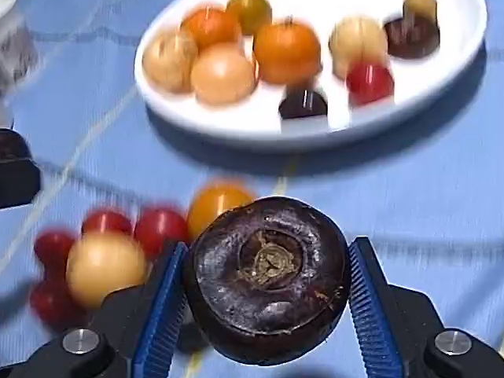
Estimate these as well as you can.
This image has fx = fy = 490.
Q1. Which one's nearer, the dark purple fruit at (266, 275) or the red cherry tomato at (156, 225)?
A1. It's the dark purple fruit.

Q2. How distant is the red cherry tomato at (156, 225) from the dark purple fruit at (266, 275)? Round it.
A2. 0.14 metres

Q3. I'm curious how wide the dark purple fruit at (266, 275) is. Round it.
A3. Best guess: 0.04 metres.

